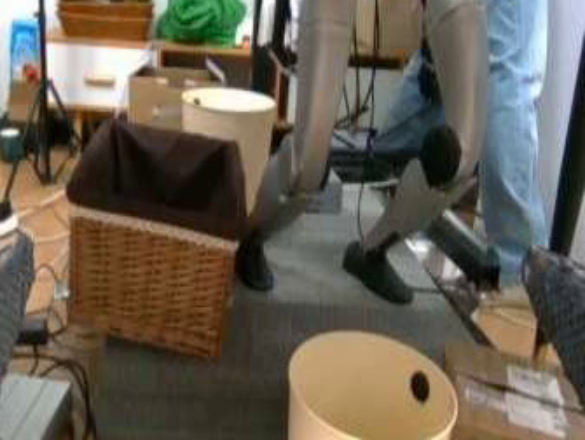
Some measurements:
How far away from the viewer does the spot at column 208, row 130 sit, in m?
1.410 metres
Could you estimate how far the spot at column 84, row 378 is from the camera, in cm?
111.6 centimetres
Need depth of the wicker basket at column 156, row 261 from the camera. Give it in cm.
100.2 centimetres
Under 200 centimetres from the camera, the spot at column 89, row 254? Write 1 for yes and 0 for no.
1
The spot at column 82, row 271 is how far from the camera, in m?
0.993 metres
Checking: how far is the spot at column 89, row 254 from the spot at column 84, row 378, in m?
0.244 metres
